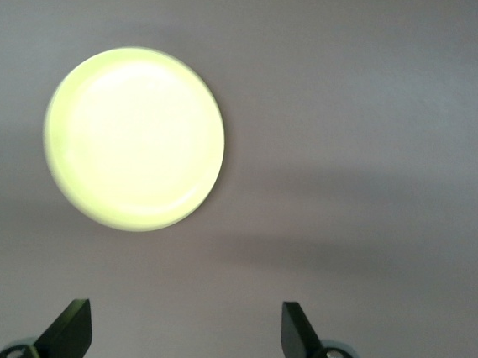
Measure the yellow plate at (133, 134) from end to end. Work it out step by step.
Physical size ≈ 19.1 cm
Edge pixels: (133, 48), (133, 229)
Size in pixels = 229 - 48 = 181 px
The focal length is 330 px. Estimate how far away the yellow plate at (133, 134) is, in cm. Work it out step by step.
Distance = focal length × physical size / size in pixels = 330 × 19.1 / 181 = 34.8 cm
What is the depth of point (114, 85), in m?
0.335
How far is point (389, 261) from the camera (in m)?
0.370
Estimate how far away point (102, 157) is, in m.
0.352
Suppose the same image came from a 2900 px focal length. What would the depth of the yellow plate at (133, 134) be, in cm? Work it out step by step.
Distance = focal length × physical size / size in pixels = 2900 × 19.1 / 181 = 306.0 cm
